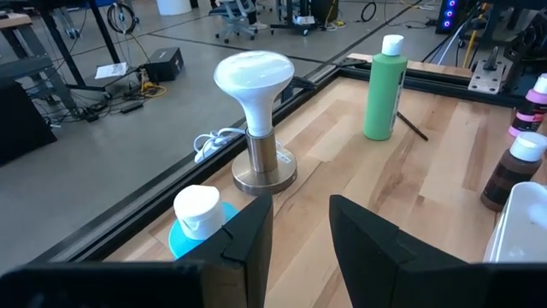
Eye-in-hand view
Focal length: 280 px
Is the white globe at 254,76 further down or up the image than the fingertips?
Up

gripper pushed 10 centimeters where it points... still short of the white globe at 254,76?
Yes

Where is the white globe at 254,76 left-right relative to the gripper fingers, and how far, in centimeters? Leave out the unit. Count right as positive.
-3.5

